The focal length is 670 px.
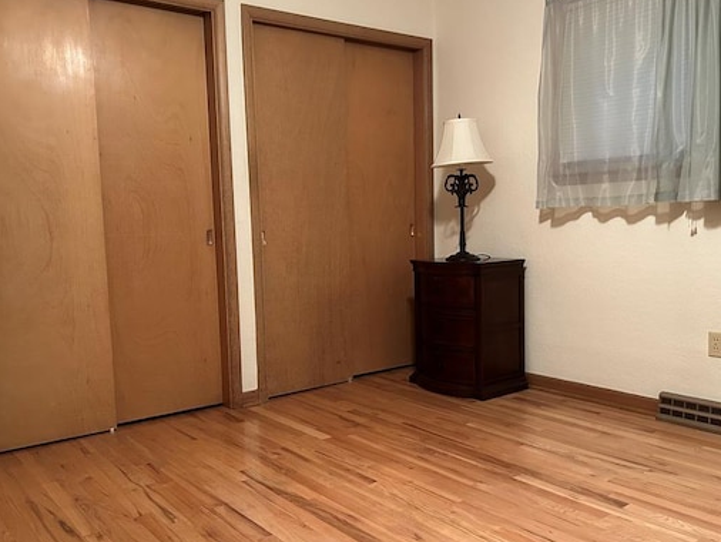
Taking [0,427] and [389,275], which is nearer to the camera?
[0,427]

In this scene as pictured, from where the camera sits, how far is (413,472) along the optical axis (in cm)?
258

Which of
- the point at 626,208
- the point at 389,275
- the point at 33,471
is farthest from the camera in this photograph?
the point at 389,275

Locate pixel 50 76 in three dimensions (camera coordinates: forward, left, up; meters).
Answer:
(3.00, 1.34, 0.84)

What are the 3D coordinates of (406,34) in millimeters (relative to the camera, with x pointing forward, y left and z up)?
(4144, -284, 1438)

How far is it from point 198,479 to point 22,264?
124 centimetres

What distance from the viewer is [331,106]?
392cm

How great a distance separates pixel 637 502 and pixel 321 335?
6.91 ft

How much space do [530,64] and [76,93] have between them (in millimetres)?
2311

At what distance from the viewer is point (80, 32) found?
3063mm

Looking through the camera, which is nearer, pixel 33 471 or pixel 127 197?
pixel 33 471

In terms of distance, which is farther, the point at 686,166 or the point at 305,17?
the point at 305,17

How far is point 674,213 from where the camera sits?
10.1ft

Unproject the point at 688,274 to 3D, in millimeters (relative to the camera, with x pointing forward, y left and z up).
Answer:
(3053, -1511, -16)

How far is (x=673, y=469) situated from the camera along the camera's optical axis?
8.23ft

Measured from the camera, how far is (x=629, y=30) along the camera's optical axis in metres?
3.15

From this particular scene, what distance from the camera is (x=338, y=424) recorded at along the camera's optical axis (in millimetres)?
3233

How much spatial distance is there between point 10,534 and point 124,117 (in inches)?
75.7

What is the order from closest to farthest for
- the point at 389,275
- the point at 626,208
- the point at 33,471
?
the point at 33,471, the point at 626,208, the point at 389,275

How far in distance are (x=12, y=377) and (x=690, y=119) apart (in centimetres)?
316

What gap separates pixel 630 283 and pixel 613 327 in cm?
25

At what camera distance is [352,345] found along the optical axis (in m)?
4.09

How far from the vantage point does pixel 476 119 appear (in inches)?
159
